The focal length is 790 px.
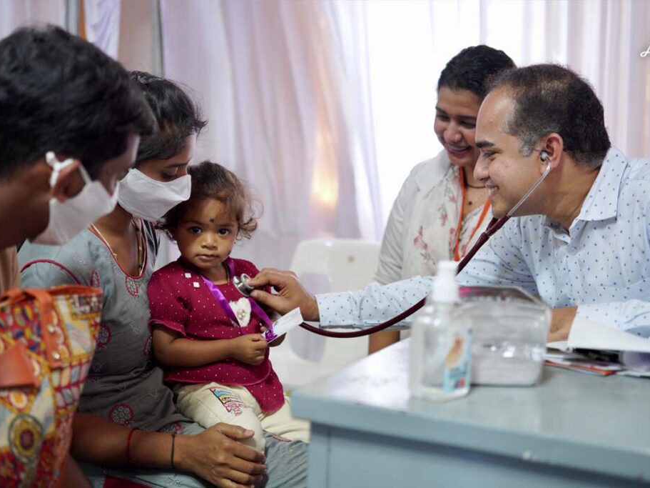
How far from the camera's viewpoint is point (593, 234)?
1.81 m

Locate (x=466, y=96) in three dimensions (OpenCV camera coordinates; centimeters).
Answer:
(46, -48, 255)

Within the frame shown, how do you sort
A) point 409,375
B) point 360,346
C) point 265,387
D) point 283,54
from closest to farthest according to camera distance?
1. point 409,375
2. point 265,387
3. point 360,346
4. point 283,54

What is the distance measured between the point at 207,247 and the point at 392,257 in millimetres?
1048

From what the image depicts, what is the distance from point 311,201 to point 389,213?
59cm

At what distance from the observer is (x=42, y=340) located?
3.73 feet

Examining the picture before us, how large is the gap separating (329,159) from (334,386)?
7.99 feet

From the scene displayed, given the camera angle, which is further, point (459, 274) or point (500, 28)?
point (500, 28)

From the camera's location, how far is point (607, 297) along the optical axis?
179 centimetres

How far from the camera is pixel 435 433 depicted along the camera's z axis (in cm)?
108

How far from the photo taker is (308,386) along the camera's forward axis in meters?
1.19

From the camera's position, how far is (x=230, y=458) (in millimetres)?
1575

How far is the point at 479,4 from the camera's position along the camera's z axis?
311cm

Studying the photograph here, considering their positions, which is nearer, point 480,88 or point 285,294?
point 285,294

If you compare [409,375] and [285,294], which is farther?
[285,294]

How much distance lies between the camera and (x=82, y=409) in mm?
1631

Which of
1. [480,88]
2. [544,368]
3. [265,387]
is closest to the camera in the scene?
[544,368]

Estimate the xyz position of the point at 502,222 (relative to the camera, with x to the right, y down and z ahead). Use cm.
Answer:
(43, -5, 191)

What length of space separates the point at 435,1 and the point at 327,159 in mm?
834

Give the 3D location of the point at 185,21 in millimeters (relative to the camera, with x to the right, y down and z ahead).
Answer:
(-658, -1054, 3743)

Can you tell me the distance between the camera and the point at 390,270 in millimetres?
2808

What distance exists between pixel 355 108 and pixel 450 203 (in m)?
0.95

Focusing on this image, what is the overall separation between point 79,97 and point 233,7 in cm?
261
